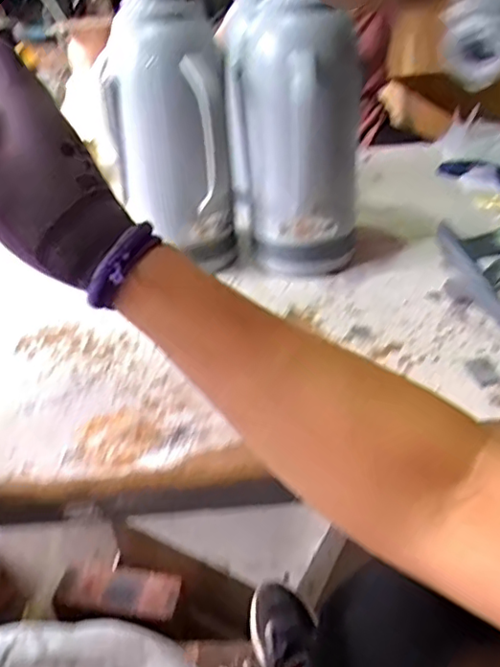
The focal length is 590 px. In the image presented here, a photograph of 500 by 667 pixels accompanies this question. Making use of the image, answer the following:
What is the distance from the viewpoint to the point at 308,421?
305 mm

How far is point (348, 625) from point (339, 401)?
0.29m

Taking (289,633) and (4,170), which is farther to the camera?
(289,633)

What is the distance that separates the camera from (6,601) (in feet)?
3.77

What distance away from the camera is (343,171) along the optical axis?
0.81 metres

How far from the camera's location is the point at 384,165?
1.23 metres

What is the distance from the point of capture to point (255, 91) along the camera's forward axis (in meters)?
0.76

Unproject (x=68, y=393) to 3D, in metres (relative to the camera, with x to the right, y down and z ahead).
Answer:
(-0.207, 0.068, 0.677)

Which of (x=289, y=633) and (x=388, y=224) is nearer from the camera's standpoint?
(x=289, y=633)

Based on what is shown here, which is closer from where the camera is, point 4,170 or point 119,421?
point 4,170

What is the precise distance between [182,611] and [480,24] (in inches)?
53.04

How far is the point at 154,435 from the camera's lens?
0.60 meters

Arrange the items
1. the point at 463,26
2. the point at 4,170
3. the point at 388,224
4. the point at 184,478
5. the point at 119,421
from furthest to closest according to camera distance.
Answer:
the point at 463,26
the point at 388,224
the point at 119,421
the point at 184,478
the point at 4,170

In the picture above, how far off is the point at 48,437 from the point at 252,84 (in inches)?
19.61

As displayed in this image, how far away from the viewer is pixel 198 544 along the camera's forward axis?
3.557 feet

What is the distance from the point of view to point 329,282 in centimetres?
85.2

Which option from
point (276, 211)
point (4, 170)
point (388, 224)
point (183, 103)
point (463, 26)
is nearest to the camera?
point (4, 170)

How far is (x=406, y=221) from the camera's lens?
1038 mm

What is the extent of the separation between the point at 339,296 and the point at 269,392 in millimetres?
550

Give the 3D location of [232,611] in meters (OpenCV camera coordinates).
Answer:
(-0.035, 0.546, 1.180)

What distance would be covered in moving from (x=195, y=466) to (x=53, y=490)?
0.14 m

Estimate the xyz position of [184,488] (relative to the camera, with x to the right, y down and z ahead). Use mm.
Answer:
(-61, 144, 557)

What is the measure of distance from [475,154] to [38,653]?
1.22m
